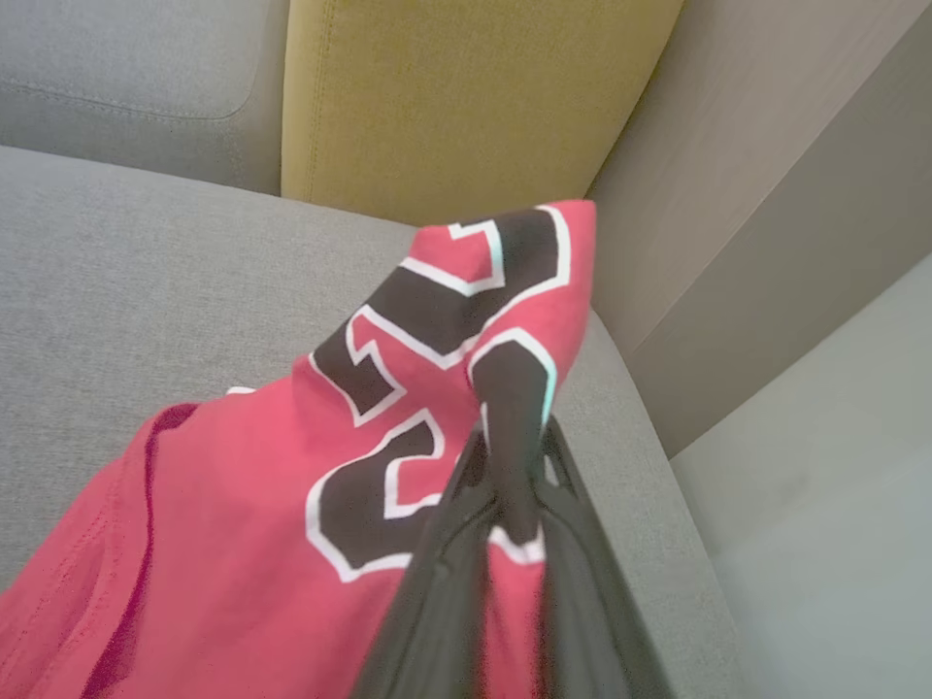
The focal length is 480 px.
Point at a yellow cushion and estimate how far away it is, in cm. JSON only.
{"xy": [458, 98], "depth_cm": 39.6}
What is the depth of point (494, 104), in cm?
40.8
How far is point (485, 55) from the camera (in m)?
0.376
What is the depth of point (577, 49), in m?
0.388
